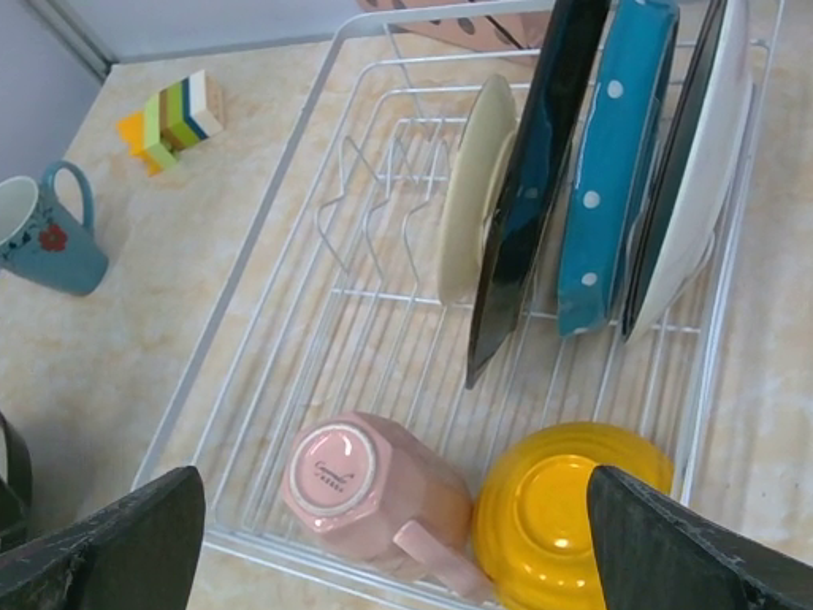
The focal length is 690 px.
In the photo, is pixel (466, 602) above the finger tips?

No.

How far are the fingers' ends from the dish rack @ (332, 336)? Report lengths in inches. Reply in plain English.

Distance from the fingertips to the dish rack: 16 inches.

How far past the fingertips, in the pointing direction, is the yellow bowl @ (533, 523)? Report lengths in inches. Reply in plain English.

In the gripper's forward direction, the gap from the tips to the yellow bowl measures 4 inches.

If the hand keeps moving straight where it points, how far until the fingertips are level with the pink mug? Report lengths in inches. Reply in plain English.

For the fingertips to be even with the pink mug, the arm must advance 4 inches.

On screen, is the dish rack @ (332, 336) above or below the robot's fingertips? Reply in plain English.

In the camera image, the dish rack @ (332, 336) is above the robot's fingertips.

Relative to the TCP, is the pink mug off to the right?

no

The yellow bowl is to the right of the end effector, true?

yes

